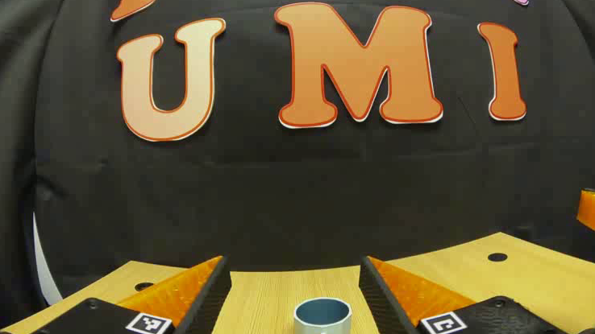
* **the point at (x=238, y=269) distance to camera (centimetres):** 56.4
* **point-to-point distance the point at (x=119, y=260)–the point at (x=238, y=269) (centimetres):** 35.4
* **the point at (x=119, y=260) depth (from camera) (centimetres):** 55.4
* **the point at (x=194, y=125) z-depth (centimetres):** 49.7
* **the point at (x=148, y=154) camera range (centimetres):** 51.6
